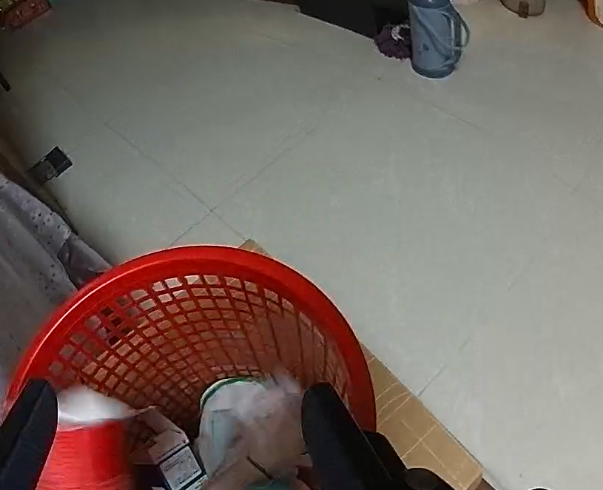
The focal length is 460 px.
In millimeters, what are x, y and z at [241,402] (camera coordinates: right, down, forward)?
(-40, 114, 316)

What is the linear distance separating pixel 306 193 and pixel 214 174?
331mm

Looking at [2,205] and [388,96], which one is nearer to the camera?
[2,205]

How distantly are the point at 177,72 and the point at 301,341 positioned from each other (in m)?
1.914

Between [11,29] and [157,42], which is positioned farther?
[11,29]

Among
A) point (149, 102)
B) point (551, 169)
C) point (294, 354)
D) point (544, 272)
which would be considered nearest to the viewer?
point (294, 354)

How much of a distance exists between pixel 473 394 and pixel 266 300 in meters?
0.847

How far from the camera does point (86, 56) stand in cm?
224.9

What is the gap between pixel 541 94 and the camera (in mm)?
1432

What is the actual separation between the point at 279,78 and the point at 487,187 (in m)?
0.911

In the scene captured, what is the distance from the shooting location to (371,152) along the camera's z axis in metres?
1.392

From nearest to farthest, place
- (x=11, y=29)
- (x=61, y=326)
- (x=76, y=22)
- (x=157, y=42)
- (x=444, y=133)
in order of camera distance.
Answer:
(x=61, y=326), (x=444, y=133), (x=157, y=42), (x=76, y=22), (x=11, y=29)

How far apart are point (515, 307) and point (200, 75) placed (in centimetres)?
151.2

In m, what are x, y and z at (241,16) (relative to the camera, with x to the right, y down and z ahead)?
(-0.242, -1.159, 2.096)

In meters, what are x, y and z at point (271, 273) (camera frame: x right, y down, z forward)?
(-0.016, 0.015, 0.244)

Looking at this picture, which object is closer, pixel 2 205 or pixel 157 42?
pixel 2 205

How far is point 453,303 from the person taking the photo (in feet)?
3.521

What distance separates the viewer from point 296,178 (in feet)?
4.528

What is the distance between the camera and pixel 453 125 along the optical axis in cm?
140.3

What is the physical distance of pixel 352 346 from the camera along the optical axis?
0.214 metres

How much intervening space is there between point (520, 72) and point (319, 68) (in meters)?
0.800

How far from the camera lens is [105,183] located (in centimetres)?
154.1

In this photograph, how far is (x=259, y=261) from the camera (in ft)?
0.815
